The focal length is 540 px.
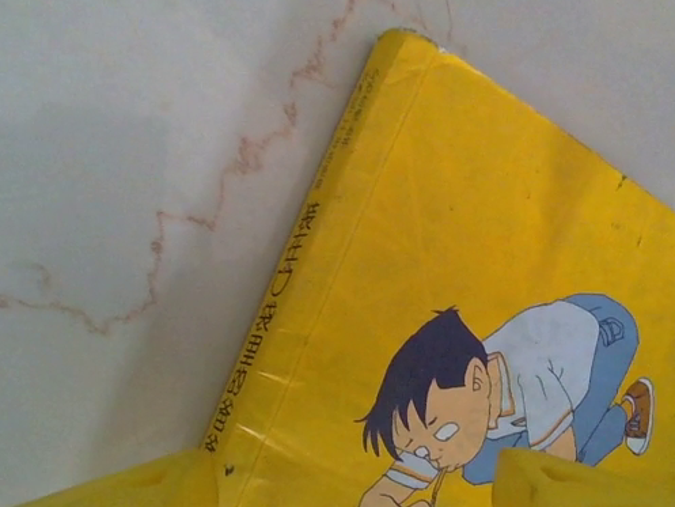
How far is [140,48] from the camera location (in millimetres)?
99

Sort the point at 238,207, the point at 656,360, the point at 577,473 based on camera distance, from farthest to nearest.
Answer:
the point at 656,360, the point at 238,207, the point at 577,473

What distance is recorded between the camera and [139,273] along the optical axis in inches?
4.09

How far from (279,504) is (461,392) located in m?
0.048

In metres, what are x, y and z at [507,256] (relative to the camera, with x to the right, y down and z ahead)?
(0.040, 0.001, 0.124)

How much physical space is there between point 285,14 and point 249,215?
0.041 metres

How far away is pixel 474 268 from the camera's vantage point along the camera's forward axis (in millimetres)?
120

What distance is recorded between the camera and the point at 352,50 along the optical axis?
0.115 meters

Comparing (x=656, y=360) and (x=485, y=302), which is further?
(x=656, y=360)

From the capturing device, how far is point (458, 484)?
0.128m

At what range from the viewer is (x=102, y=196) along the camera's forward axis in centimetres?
10.0

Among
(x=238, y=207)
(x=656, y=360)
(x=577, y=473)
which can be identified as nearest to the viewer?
(x=577, y=473)

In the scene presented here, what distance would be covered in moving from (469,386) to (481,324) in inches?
0.60

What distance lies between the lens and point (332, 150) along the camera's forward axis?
0.113 metres

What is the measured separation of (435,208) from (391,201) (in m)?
0.011

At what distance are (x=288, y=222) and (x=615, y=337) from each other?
97mm

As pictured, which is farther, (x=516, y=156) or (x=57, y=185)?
(x=516, y=156)

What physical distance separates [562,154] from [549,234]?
1.9cm

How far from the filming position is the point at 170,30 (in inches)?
3.96

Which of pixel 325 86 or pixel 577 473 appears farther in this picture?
pixel 325 86

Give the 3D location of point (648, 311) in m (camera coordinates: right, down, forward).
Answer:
(0.089, 0.017, 0.149)

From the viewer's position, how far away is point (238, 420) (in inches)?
4.09

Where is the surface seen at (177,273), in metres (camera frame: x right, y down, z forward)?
(-0.032, 0.004, 0.107)
